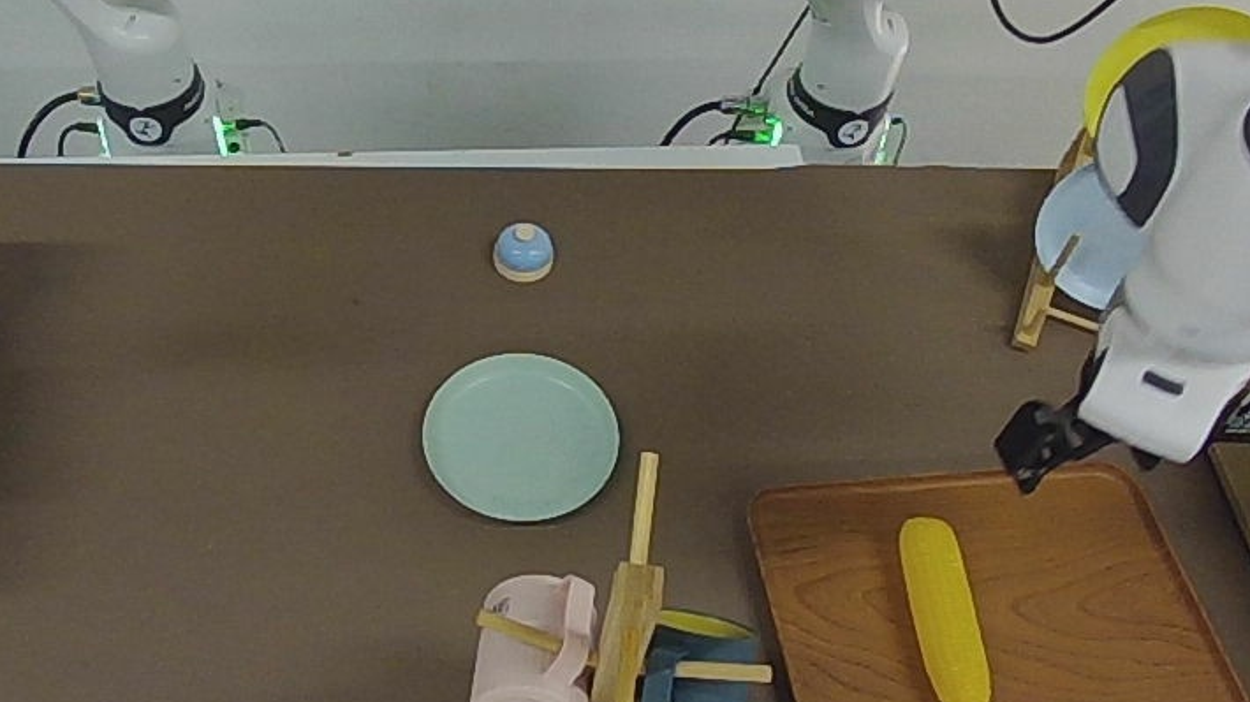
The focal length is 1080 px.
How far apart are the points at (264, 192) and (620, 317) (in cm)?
42.7
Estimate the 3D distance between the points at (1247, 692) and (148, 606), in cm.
92.2
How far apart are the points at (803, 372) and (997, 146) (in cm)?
129.4
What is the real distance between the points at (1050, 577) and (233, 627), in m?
0.71
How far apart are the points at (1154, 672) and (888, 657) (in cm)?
22.1
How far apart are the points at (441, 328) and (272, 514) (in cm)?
26.1
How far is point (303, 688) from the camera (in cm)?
88.9
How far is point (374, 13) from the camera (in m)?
1.79
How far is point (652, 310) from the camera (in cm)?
112.9
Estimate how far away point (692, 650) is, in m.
0.68
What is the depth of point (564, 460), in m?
1.02
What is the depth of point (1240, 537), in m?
0.98
